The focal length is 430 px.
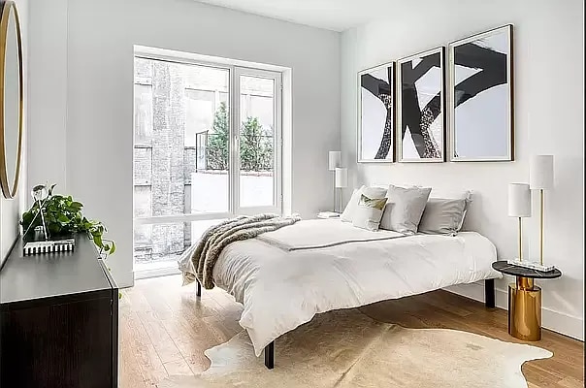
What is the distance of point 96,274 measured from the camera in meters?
1.67

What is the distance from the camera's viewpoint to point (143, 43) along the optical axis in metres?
4.30

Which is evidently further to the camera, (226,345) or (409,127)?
(409,127)

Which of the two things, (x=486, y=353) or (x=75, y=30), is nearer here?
(x=486, y=353)

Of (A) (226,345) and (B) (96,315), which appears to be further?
(A) (226,345)

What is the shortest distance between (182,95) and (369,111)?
2143 mm

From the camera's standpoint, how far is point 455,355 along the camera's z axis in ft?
8.85

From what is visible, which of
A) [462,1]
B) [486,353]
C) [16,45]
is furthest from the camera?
[462,1]

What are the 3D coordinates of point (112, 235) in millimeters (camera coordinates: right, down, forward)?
(-1762, 402, 4207)

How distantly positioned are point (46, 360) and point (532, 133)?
3.46 metres

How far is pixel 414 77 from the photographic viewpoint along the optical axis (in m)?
4.42

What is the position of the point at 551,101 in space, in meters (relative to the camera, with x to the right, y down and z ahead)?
(1.93, -0.69, 3.23)

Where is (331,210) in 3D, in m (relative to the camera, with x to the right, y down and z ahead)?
(0.50, 0.22, 5.61)

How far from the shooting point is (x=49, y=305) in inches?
54.0

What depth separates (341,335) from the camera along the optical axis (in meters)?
3.02

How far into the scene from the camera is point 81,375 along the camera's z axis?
1.41m

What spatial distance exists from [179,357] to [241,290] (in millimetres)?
552

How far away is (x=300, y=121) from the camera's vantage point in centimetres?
533

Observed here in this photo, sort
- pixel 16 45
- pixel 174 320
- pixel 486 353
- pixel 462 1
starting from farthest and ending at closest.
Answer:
1. pixel 462 1
2. pixel 174 320
3. pixel 486 353
4. pixel 16 45

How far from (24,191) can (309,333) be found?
2.40 m

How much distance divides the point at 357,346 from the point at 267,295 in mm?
794

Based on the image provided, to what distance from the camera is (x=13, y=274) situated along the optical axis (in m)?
1.65

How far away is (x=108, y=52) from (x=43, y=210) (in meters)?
2.15
